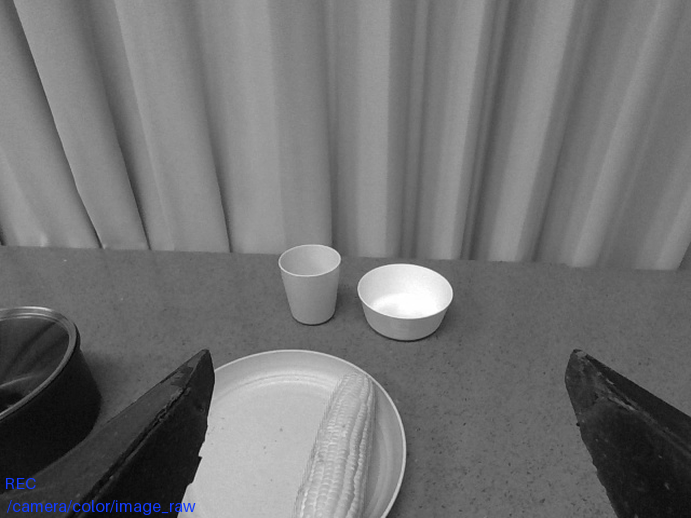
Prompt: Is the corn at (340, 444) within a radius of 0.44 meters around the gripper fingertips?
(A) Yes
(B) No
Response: (A)

